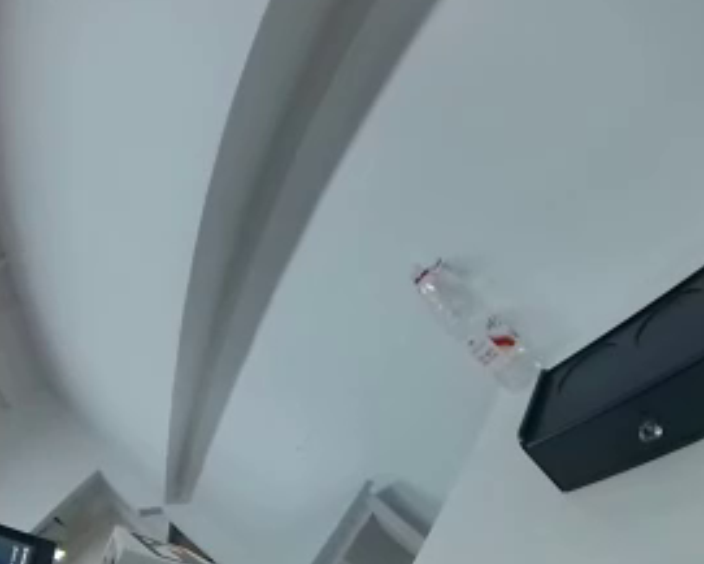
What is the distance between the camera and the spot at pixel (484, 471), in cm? The camera is 50.8 centimeters from the spot at pixel (484, 471).
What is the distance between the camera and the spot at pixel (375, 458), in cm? The camera is 107.9 centimeters from the spot at pixel (375, 458).
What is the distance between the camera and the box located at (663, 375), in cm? The camera is 24.5 centimeters from the box located at (663, 375).
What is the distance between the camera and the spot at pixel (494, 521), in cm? The camera is 38.1 centimeters from the spot at pixel (494, 521).
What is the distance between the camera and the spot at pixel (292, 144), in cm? The camera is 81.4 centimeters from the spot at pixel (292, 144).
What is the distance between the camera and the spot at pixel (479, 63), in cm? The camera is 57.6 centimeters from the spot at pixel (479, 63).
